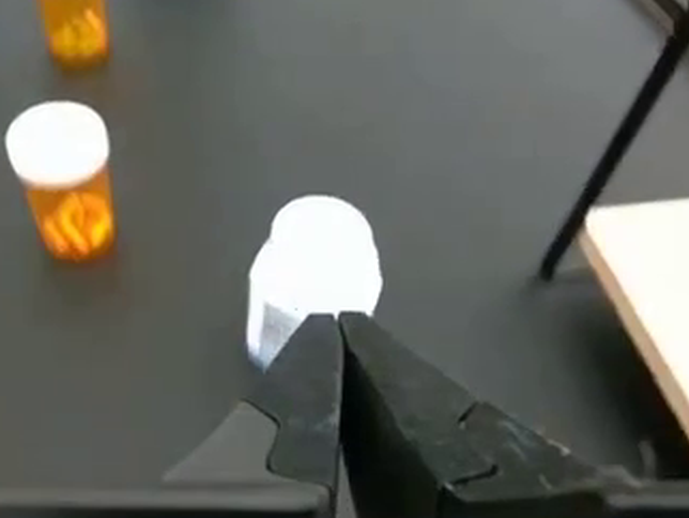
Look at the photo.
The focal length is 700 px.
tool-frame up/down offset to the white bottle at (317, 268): Down 5.5 centimeters.
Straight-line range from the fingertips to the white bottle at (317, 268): 15.7 centimeters.
